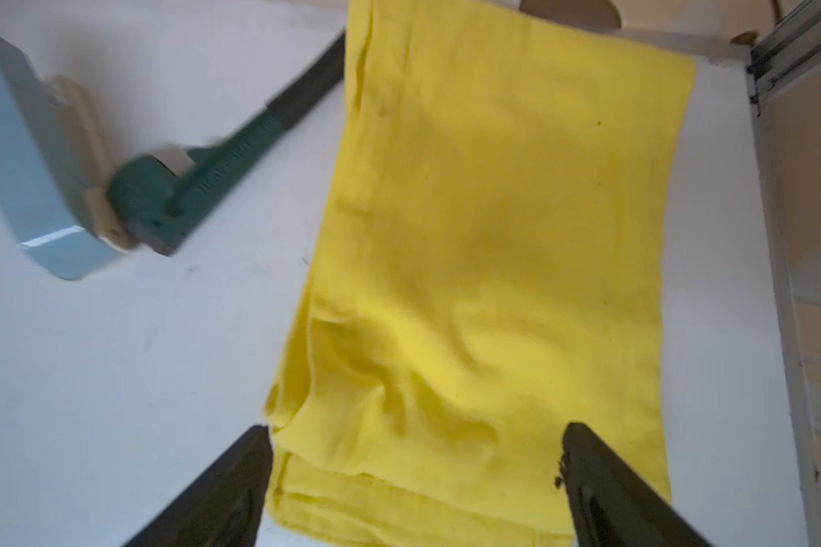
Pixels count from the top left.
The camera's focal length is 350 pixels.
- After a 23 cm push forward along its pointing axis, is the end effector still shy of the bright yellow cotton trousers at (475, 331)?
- No.
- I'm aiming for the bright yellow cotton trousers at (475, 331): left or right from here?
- Right.
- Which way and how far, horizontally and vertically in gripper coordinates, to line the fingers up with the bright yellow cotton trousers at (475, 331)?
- Right: 3.9 cm, down: 4.8 cm.
